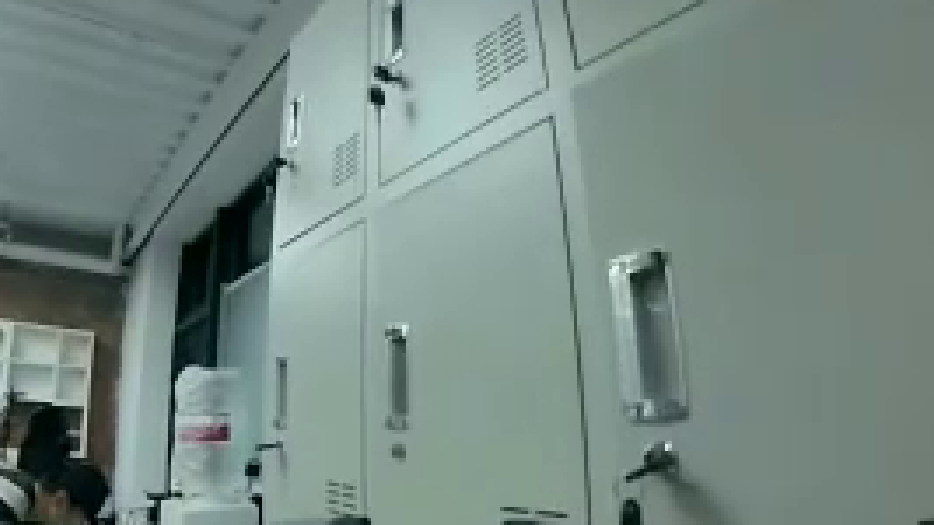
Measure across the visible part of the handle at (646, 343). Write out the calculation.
True span ≈ 11.7 cm
Opposite edges: (636, 255), (657, 425)
Apparent span = sqrt((657 - 636)^2 + (425 - 255)^2) = 171 px
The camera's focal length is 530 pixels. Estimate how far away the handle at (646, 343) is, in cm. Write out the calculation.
Depth = focal length * true span / apparent span = 530 * 11.7 / 171 = 36.3 cm
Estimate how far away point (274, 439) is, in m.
0.760
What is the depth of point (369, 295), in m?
0.621
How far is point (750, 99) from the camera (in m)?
0.307
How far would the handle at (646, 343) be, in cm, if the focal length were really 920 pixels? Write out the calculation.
Depth = focal length * true span / apparent span = 920 * 11.7 / 171 = 62.9 cm
